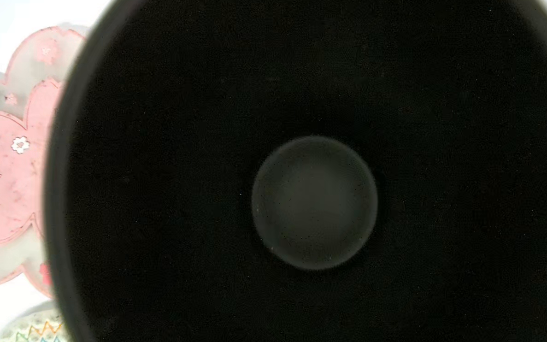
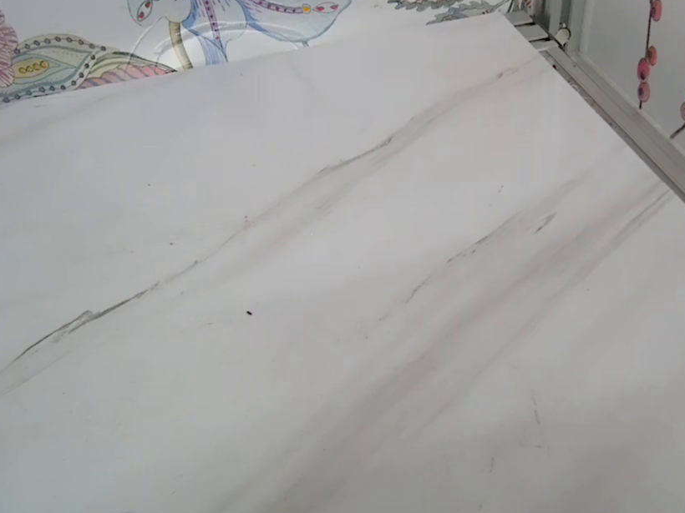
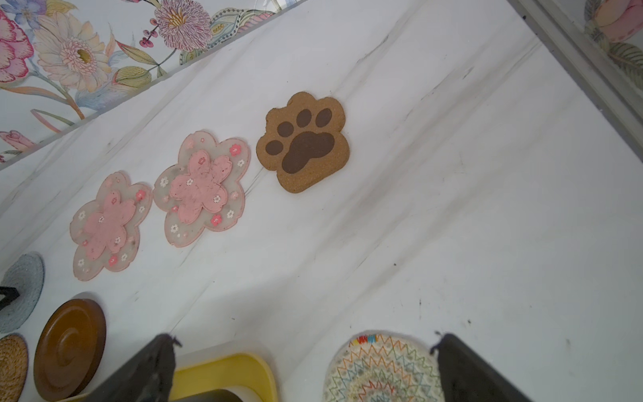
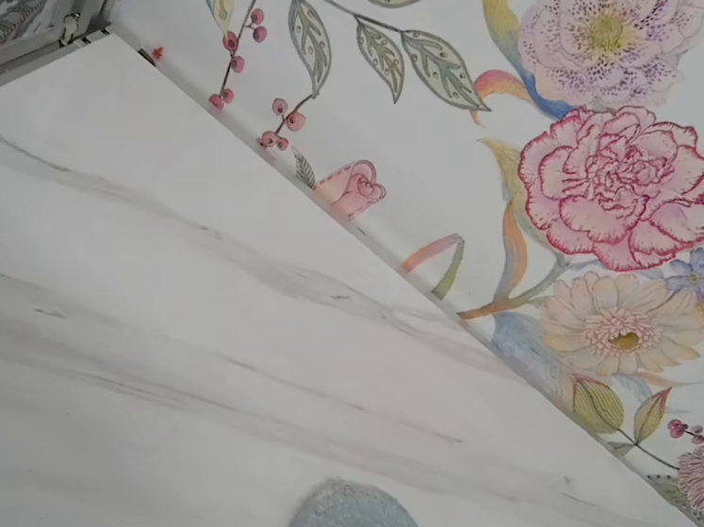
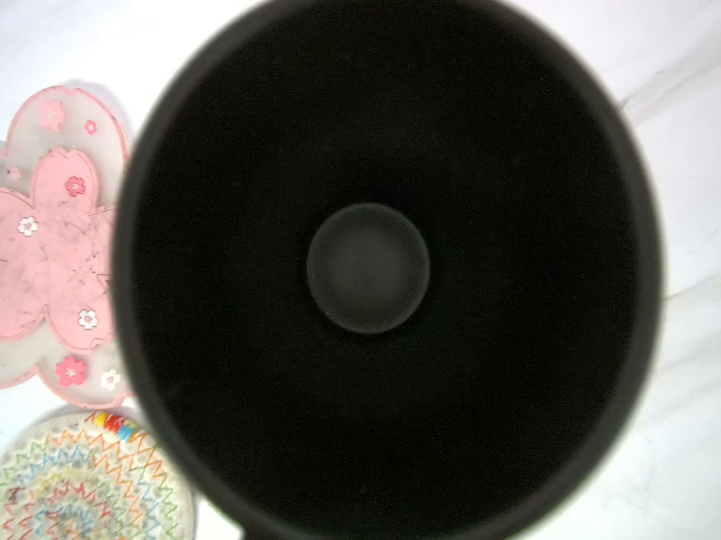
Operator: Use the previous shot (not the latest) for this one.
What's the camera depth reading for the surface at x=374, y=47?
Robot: 0.539 metres from the camera.
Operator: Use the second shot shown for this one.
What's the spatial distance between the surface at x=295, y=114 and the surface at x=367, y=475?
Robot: Somewhere around 0.230 metres.
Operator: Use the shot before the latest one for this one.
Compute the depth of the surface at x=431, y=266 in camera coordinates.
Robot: 0.616 metres, roughly.
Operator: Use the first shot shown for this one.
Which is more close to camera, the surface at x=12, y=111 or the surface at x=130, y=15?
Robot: The surface at x=130, y=15, it seems.
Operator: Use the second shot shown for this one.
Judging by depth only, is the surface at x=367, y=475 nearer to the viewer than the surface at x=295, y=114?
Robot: yes
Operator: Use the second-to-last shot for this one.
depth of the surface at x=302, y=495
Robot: The camera is 0.355 metres from the surface at x=302, y=495.
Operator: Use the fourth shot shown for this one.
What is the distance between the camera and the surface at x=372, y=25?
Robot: Close to 0.531 metres.
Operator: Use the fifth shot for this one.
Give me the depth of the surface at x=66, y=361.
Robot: Looks like 0.154 metres.
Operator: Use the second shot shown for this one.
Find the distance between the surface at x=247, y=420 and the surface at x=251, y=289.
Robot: Approximately 0.062 metres.
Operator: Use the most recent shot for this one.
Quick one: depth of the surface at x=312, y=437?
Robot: Its depth is about 0.068 metres.
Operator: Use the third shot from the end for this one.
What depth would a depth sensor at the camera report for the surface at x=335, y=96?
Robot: Its depth is about 0.335 metres.
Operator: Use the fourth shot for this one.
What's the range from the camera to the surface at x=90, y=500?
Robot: 0.275 metres.
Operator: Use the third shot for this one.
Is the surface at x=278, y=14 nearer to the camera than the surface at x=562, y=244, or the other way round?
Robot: I'd say the surface at x=562, y=244.
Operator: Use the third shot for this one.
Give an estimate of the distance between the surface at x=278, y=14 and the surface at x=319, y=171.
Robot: Around 0.307 metres.
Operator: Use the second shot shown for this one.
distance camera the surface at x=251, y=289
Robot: 0.261 metres or so.
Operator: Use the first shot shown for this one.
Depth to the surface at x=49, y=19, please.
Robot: 0.213 metres.
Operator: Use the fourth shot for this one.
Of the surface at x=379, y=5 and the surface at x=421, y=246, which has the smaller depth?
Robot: That would be the surface at x=379, y=5.
